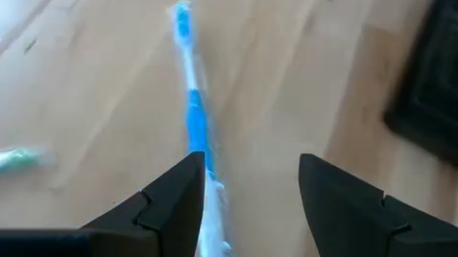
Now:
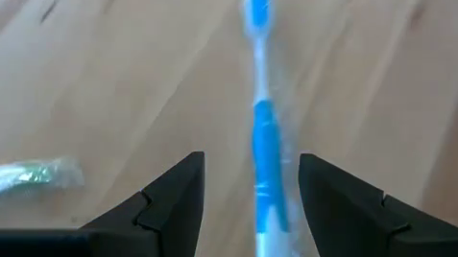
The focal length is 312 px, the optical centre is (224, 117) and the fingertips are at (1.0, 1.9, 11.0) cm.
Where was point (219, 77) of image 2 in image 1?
[159, 79]
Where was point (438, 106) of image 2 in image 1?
[332, 84]
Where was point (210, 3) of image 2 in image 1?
[150, 28]
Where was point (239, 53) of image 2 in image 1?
[173, 60]
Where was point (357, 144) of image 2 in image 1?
[271, 115]
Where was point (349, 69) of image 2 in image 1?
[259, 65]
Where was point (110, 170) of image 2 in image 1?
[77, 152]
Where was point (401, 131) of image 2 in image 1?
[305, 104]
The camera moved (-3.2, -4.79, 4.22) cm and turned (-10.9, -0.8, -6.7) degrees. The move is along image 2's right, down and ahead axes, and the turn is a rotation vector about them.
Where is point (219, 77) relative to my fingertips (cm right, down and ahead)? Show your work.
In image 1: (159, 79)
Lens distortion: small
Corrected for the turn = (159, 79) rotated by (10.9, 0.8, 6.7) degrees = (169, 9)
Disparity in y = 9 - 77 = -68 px
Pixels from centre = 9 - 117 = -108 px
Depth = (focal length * move down - pixels from centre * move ahead) / disparity = (312 * (-4.79) - (-108) * 4.22) / (-68) = (-1494.48 - (-455.76)) / (-68) = -1038.72 / (-68) = 15.3 cm
Right of the camera = (x - centre x) * depth / focal length = (219 - 224) * 15.3 / 312 = -0.2 cm
Down from the camera = (y - centre y) * depth / focal length = (77 - 117) * 15.3 / 312 = -2.0 cm
Offset = (right, down, depth) - fingertips = (-0.2, -2.0, 15.3) - (1.0, 1.9, 11.0) = (-1.2, -3.9, 4.3) cm
Would closing now pinch that exact spot? no
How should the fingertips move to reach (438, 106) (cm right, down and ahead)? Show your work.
In image 1: (332, 84)
Lens distortion: small
Corrected for the turn = (332, 84) rotated by (10.9, 0.8, 6.7) degrees = (348, 36)
Disparity in x = 348 - 438 = -90 px
Pixels from centre = 348 - 224 = 124 px
Depth = (focal length * move right - pixels from centre * move ahead) / disparity = (312 * (-3.2) - 124 * 4.22) / (-90) = (-998.4 - 523.28) / (-90) = -1521.68 / (-90) = 16.9 cm
Right of the camera = (x - centre x) * depth / focal length = (438 - 224) * 16.9 / 312 = 11.6 cm
Down from the camera = (y - centre y) * depth / focal length = (106 - 117) * 16.9 / 312 = -0.6 cm
Offset = (right, down, depth) - fingertips = (11.6, -0.6, 16.9) - (1.0, 1.9, 11.0) = (10.6, -2.5, 5.9) cm
Would closing now pinch that exact spot? no
